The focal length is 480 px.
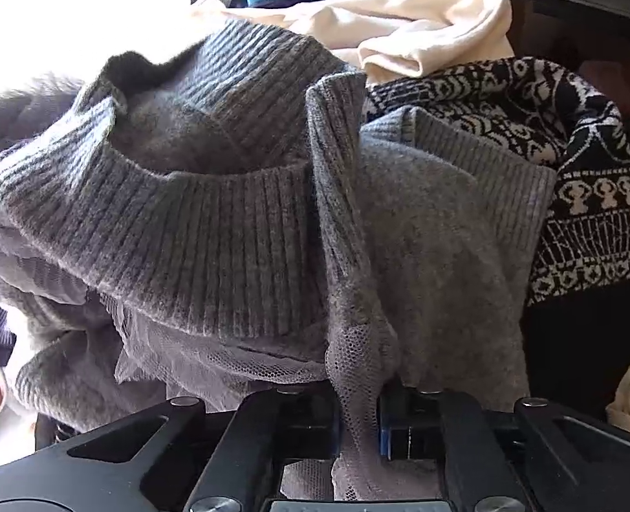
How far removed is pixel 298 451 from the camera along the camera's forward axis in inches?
3.60

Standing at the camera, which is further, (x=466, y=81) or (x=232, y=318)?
(x=466, y=81)

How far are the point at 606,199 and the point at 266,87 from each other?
209mm

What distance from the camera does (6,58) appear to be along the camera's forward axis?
4.642 feet

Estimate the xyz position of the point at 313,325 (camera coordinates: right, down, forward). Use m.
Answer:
(-0.001, 0.018, 0.121)

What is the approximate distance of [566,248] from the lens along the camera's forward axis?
22.8 centimetres

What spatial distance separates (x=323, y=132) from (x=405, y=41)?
0.205 meters

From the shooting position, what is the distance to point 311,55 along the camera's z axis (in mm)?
128

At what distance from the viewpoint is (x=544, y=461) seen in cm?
6.7

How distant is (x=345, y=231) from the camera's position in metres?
0.108

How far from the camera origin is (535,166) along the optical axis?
240 millimetres

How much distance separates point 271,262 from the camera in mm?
118

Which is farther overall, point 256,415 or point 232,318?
point 232,318

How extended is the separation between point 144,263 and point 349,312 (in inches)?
1.95

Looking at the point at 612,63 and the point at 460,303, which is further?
the point at 612,63

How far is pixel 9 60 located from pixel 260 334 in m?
1.875

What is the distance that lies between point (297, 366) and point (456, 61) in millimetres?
233

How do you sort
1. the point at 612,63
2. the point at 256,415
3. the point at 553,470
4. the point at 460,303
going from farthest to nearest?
the point at 612,63 → the point at 460,303 → the point at 256,415 → the point at 553,470

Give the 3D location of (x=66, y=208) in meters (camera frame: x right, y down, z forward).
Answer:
(-0.061, -0.011, 0.107)

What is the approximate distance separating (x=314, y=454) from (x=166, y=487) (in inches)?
1.37

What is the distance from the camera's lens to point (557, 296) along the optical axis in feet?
0.735

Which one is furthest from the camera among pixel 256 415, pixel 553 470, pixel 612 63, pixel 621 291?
pixel 612 63

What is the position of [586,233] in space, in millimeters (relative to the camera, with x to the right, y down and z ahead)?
(147, -12, 235)
